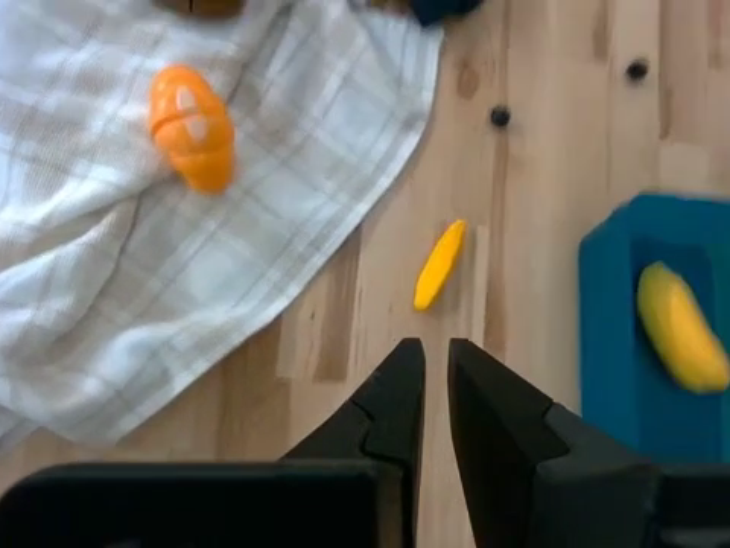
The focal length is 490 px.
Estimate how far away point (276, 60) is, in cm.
32.6
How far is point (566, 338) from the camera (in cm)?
34.3
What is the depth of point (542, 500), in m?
0.057
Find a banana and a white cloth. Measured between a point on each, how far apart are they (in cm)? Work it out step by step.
Banana: at (685, 340), depth ≈ 32.0 cm
White cloth: at (96, 276), depth ≈ 27.1 cm
Difference in the image plane ≈ 35.7 cm
Depth difference = 32.0 - 27.1 = 4.9 cm
Straight-line distance = √(difference in the image plane² + depth difference²) = √(35.7² + 4.9²) = 36.0 cm
